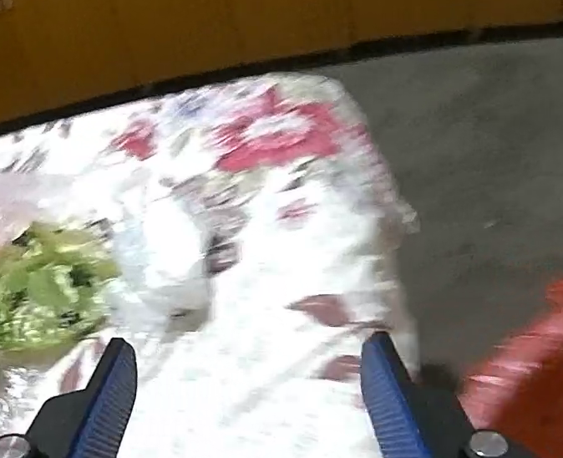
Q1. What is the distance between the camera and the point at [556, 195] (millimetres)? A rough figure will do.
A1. About 1031 mm

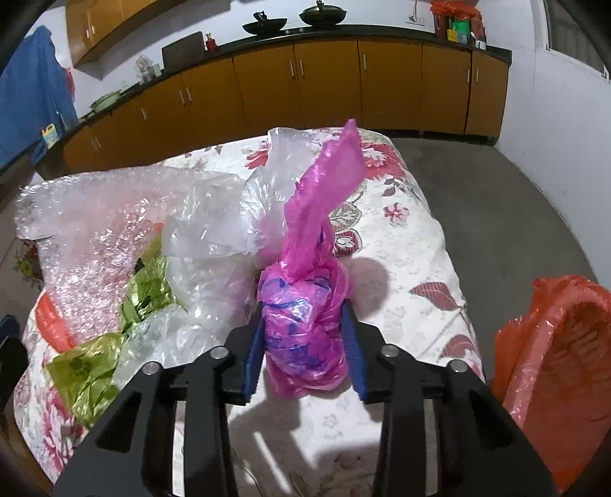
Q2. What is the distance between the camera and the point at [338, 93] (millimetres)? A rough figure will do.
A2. About 1219 mm

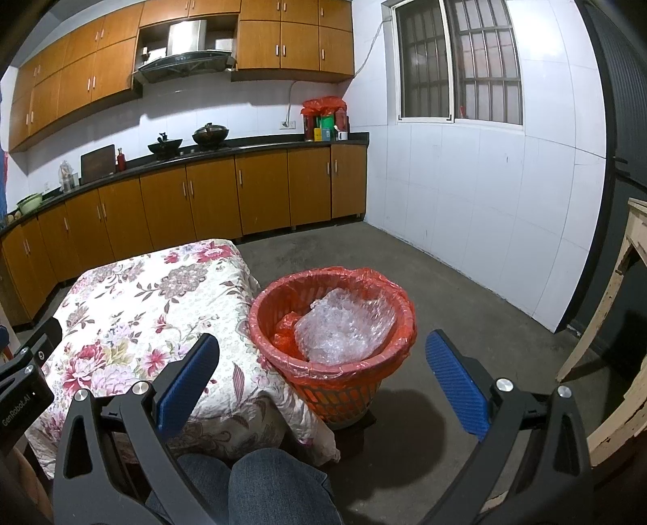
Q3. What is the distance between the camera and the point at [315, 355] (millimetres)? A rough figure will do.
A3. About 324 mm

